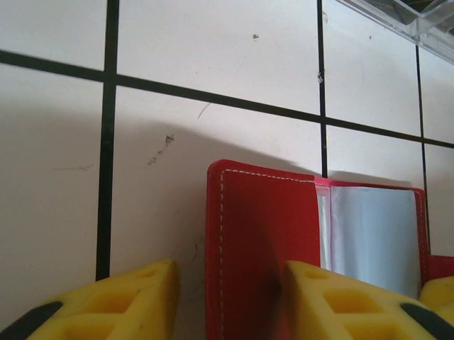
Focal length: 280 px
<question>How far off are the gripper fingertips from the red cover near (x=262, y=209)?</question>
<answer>approximately 2.4 cm</answer>
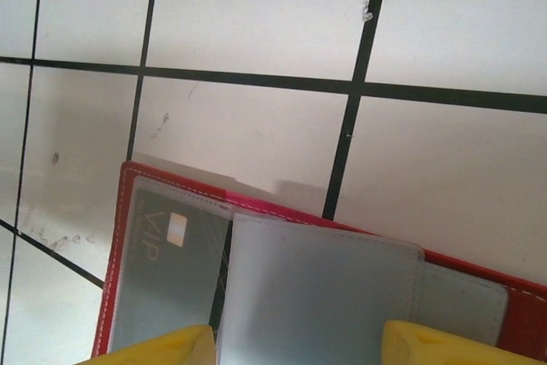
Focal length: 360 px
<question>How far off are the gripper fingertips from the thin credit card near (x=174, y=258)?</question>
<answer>approximately 6.2 cm</answer>
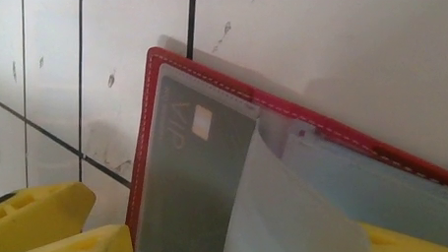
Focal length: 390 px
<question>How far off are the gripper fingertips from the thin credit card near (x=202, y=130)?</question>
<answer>approximately 5.8 cm</answer>
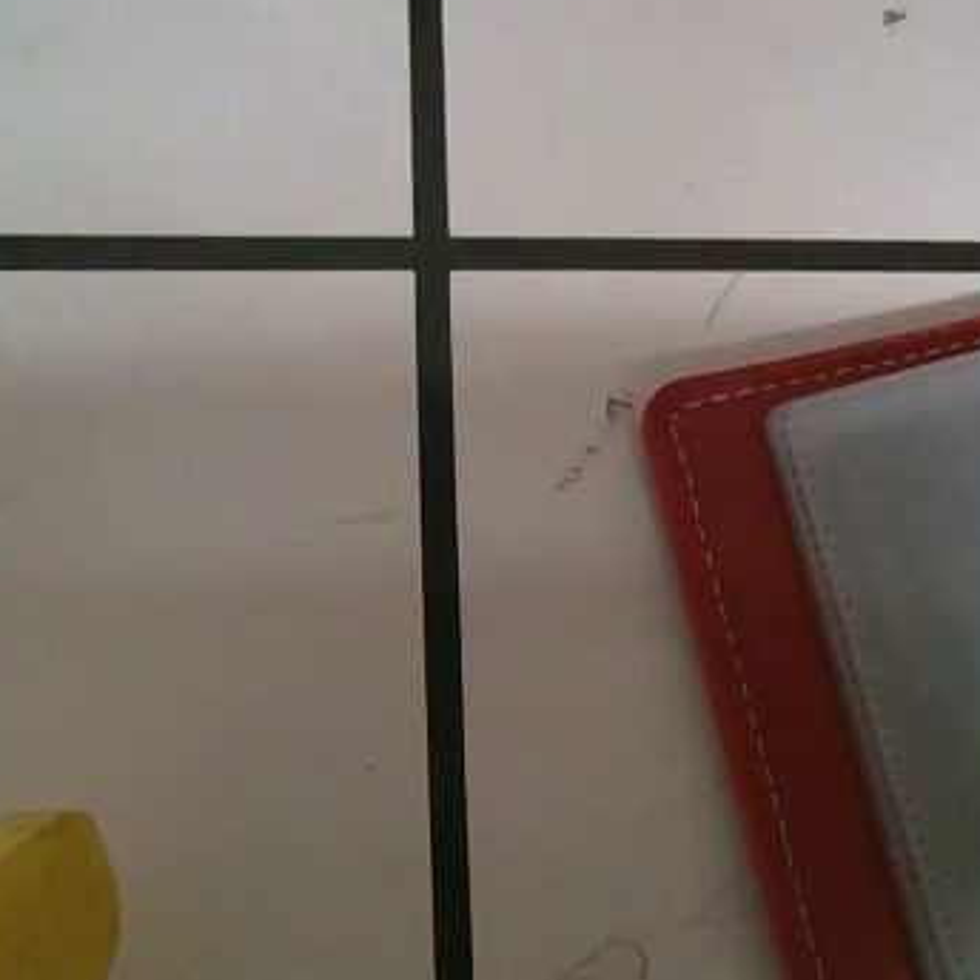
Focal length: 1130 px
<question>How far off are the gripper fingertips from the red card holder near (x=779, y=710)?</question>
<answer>approximately 3.5 cm</answer>
